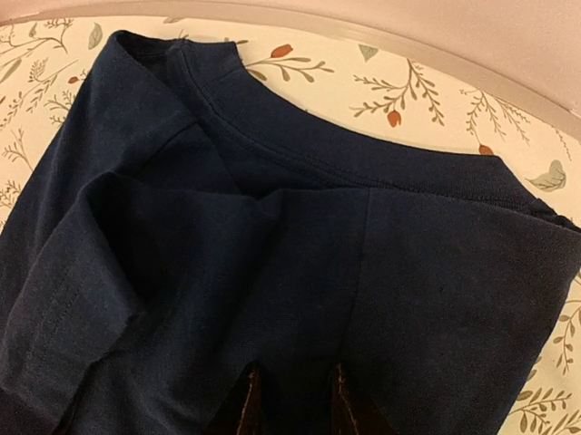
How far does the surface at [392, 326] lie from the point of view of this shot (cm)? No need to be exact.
I'd say 9 centimetres.
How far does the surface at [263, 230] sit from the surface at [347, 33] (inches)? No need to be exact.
It's about 4 inches.
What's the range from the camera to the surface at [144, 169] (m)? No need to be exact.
Roughly 0.11 metres from the viewpoint.
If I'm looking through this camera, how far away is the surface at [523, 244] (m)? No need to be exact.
Close to 0.09 metres.
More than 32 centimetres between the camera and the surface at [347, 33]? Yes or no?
no
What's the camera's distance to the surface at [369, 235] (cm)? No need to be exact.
Depth: 10 centimetres.
